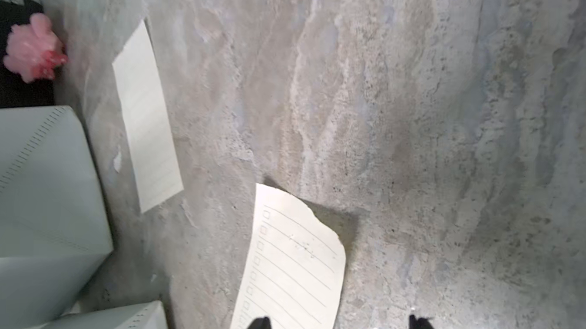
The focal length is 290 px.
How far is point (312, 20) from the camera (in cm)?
15.7
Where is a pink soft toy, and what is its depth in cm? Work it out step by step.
Location: (34, 56)
Endpoints: (4, 66), (58, 38)
Span in the image = sqrt((58 - 4)^2 + (66 - 38)^2) = 61 px
Physical span ≈ 6.6 cm
Depth = focal length * physical span / span in the image = 290 * 6.6 / 61 = 31.4 cm
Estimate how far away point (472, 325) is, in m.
0.118
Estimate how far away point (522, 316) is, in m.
0.109
